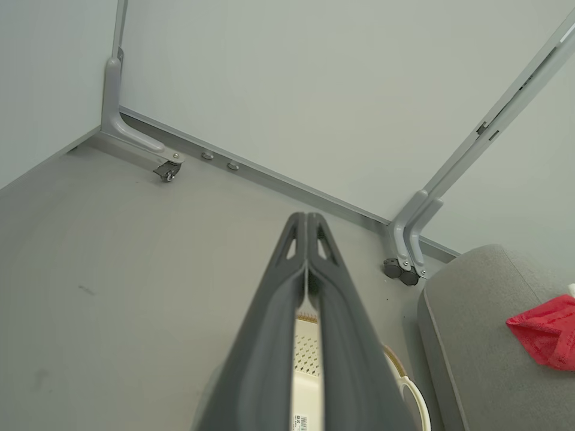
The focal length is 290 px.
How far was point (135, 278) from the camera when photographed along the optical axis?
22.82 inches

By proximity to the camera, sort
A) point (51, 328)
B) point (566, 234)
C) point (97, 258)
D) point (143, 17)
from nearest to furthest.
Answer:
1. point (51, 328)
2. point (97, 258)
3. point (143, 17)
4. point (566, 234)

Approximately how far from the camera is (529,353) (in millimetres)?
455

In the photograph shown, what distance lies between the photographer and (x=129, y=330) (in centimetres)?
51.0

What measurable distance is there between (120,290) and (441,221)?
0.962m

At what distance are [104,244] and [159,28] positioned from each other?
0.521 metres

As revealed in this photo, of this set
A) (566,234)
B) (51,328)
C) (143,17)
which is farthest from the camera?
(566,234)

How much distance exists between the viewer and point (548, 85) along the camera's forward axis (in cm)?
71.6

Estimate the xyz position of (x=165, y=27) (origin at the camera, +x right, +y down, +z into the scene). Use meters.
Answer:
(-0.293, -0.452, 0.685)

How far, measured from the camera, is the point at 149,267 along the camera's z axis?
607mm

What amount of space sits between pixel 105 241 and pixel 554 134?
1.193 m

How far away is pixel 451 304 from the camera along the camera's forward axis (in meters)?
0.642

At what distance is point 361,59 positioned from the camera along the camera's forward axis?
0.709 meters

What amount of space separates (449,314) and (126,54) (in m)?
0.990

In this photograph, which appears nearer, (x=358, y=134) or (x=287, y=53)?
(x=287, y=53)

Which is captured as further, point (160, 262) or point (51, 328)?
point (160, 262)

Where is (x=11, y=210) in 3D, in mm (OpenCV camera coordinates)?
(-538, -10, 565)

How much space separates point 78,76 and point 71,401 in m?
0.561

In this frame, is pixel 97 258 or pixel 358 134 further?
pixel 358 134

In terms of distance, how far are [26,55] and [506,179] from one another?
1.179 metres

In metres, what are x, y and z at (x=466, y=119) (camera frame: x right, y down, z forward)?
(0.500, -0.269, 0.786)

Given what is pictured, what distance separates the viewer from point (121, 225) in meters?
0.648

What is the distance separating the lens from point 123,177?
0.747 meters
